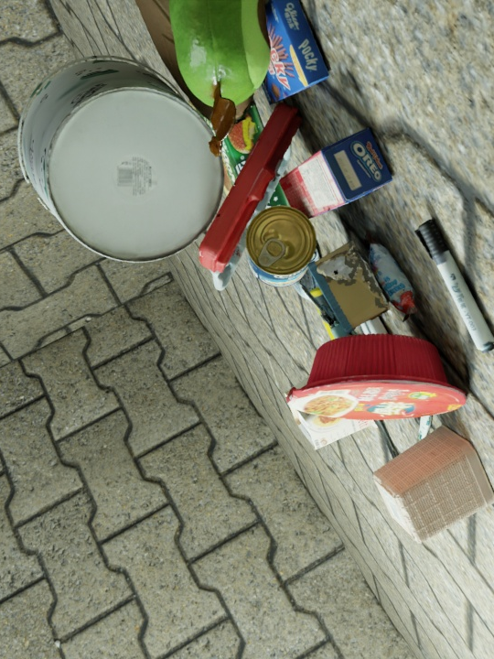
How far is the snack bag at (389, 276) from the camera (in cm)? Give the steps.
Endpoints: (370, 242), (413, 314)
Actual size ≈ 8.9 cm
Size in the image = √((413 − 370)² + (314 − 242)²) = 84 px
Focal length ≈ 840 px
Depth = focal length × actual size ÷ size in the image = 840 × 8.9 ÷ 84 = 89.0 cm
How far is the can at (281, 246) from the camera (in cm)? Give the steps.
Endpoints: (281, 205), (281, 286)
Actual size ≈ 9.1 cm
Size in the image = 286 − 205 = 81 px
Depth = focal length × actual size ÷ size in the image = 840 × 9.1 ÷ 81 = 94.4 cm
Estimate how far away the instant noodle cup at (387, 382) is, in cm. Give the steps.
Endpoints: (287, 395), (466, 395)
Actual size ≈ 19.5 cm
Size in the image = 466 − 287 = 179 px
Depth = focal length × actual size ÷ size in the image = 840 × 19.5 ÷ 179 = 91.5 cm
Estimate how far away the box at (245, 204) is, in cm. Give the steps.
Endpoints: (289, 104), (210, 272)
Actual size ≈ 21.4 cm
Size in the image = √((289 − 210)² + (272 − 104)²) = 186 px
Depth = focal length × actual size ÷ size in the image = 840 × 21.4 ÷ 186 = 96.6 cm
